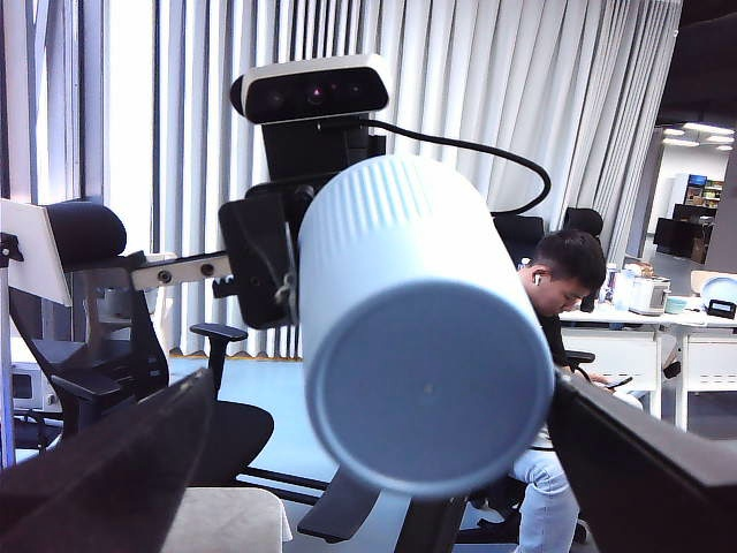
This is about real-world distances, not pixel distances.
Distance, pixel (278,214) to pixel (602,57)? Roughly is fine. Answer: 140 inches
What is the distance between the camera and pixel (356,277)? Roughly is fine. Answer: 4 inches
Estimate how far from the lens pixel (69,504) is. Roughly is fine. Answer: 3 inches
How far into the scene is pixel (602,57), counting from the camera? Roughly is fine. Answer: 126 inches
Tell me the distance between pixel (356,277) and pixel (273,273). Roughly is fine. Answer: 5 inches
